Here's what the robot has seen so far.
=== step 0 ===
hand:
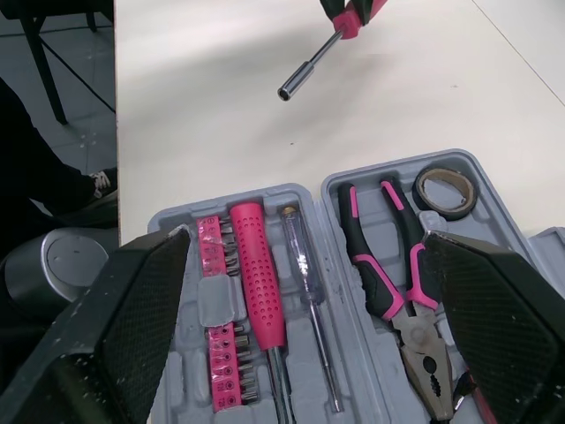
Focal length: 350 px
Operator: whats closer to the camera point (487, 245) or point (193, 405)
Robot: Point (487, 245).
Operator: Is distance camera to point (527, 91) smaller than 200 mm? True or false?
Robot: False.
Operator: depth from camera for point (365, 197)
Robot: 255 mm.
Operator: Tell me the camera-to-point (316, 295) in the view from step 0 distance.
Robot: 216 mm.
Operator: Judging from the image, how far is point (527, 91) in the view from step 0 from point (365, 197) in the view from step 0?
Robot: 191 mm.
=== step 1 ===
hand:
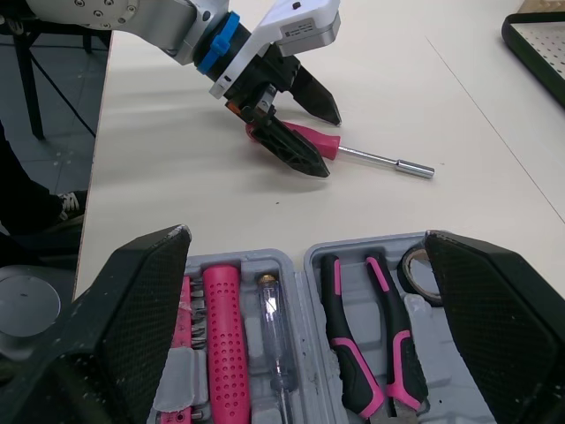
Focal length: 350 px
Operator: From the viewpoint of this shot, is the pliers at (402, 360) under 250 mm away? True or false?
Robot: True.
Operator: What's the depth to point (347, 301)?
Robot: 230 mm.
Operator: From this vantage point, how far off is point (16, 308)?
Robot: 279 mm.
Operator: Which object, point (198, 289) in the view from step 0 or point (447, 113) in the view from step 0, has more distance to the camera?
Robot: Point (447, 113) in the view from step 0.
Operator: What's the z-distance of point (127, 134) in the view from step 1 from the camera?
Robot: 318 mm.
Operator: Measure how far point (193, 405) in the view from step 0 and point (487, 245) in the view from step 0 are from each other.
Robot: 181 mm.
